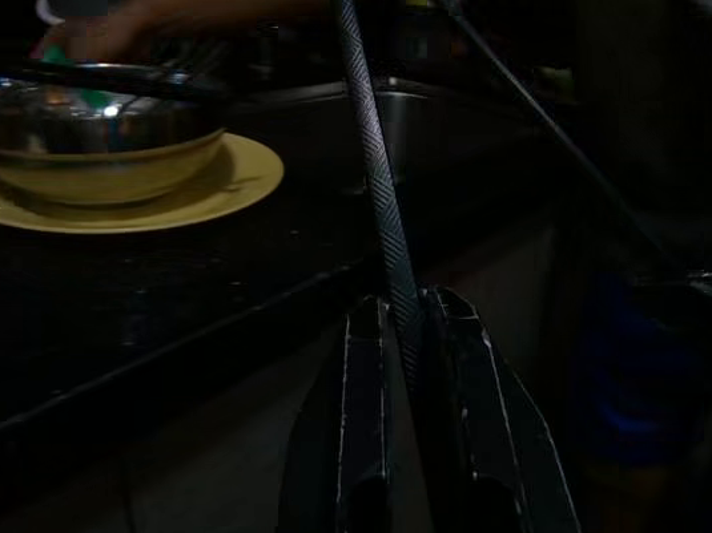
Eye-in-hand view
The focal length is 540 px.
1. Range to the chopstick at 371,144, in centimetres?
10.7
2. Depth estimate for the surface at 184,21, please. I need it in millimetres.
431
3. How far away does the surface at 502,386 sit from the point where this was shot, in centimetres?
7.8
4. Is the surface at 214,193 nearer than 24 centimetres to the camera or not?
No
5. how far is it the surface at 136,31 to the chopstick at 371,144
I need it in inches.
15.7
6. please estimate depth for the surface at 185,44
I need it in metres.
0.441
